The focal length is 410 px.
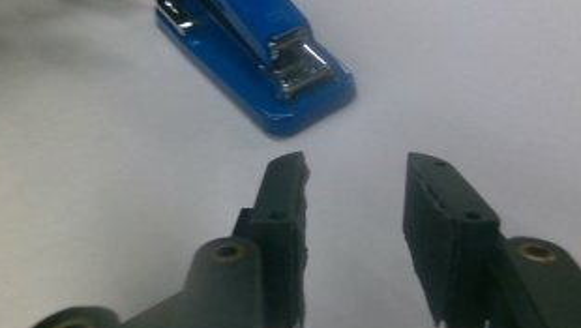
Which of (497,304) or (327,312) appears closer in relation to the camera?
(497,304)

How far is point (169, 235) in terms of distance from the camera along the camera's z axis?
6.14 inches

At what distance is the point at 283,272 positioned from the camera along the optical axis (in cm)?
7.3

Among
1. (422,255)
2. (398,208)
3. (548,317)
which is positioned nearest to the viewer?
(548,317)

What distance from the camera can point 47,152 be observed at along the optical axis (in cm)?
19.0

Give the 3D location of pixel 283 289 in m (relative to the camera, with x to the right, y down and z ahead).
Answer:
(-0.001, 0.023, 0.074)

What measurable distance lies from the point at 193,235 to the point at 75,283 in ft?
0.140

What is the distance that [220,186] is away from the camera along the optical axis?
167 mm

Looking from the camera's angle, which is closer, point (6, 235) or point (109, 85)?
point (6, 235)

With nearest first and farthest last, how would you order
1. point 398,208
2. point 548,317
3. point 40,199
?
point 548,317, point 398,208, point 40,199

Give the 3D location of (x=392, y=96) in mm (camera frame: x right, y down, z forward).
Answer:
(48, -32, 189)

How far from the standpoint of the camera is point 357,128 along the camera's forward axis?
179mm

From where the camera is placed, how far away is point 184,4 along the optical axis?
22.7 cm

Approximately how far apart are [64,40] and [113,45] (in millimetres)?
33

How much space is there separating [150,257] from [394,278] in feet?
0.285

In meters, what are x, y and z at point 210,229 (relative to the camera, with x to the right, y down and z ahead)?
(-0.029, 0.025, 0.155)

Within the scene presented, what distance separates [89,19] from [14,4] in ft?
0.205

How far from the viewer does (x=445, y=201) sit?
0.250ft

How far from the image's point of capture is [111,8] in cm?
26.3

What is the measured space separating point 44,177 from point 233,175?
82 mm

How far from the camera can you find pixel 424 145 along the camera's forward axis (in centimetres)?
16.9

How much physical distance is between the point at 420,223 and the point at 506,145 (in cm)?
10.4

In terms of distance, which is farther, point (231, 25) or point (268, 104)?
point (231, 25)
